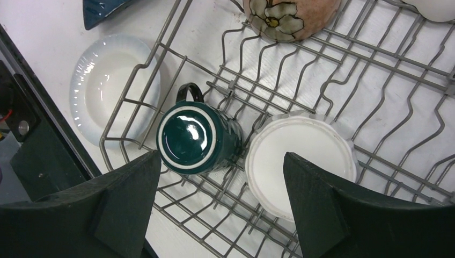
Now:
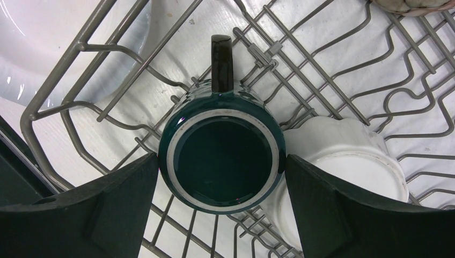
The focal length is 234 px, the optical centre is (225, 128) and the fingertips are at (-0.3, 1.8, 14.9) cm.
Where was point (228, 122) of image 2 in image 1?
[187, 112]
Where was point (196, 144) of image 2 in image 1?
[171, 126]
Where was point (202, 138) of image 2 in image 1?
[175, 123]
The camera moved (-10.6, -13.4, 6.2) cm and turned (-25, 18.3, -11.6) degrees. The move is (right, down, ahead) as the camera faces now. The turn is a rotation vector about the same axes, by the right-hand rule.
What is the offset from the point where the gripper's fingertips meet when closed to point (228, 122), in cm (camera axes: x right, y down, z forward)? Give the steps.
In image 1: (187, 112)
Lens distortion: small
Corrected for the turn = (187, 112) rotated by (25, -18.3, 11.6) degrees = (107, -30)
Shift in y = -30 - 122 = -152 px
Pixels from centre = -30 - 128 = -158 px
Depth = (focal length * move down - pixels from centre * move ahead) / shift = (234 * (-13.4) - (-158) * 6.2) / (-152) = (-3135.6 - (-979.6)) / (-152) = -2156 / (-152) = 14.2 cm
Right of the camera = (x - centre x) * depth / focal length = (228 - 225) * 14.2 / 234 = 0.2 cm
Down from the camera = (y - centre y) * depth / focal length = (122 - 128) * 14.2 / 234 = -0.4 cm
From the fingertips = (right, down, depth) - fingertips = (0.2, -0.4, 14.2) - (-0.3, 1.8, 14.9) = (0.5, -2.2, -0.7) cm
Between the fingers? no
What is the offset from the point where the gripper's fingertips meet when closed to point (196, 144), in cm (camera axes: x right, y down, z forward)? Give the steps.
In image 1: (171, 126)
Lens distortion: small
Corrected for the turn = (171, 126) rotated by (25, -18.3, 11.6) degrees = (83, -17)
Shift in y = -17 - 144 = -161 px
Pixels from centre = -17 - 128 = -145 px
Depth = (focal length * move down - pixels from centre * move ahead) / shift = (234 * (-13.4) - (-145) * 6.2) / (-161) = (-3135.6 - (-899)) / (-161) = -2236.6 / (-161) = 13.9 cm
Right of the camera = (x - centre x) * depth / focal length = (196 - 225) * 13.9 / 234 = -1.7 cm
Down from the camera = (y - centre y) * depth / focal length = (144 - 128) * 13.9 / 234 = 1.0 cm
From the fingertips = (right, down, depth) - fingertips = (-1.7, 1.0, 13.9) - (-0.3, 1.8, 14.9) = (-1.4, -0.8, -1.0) cm
Between the fingers? maybe
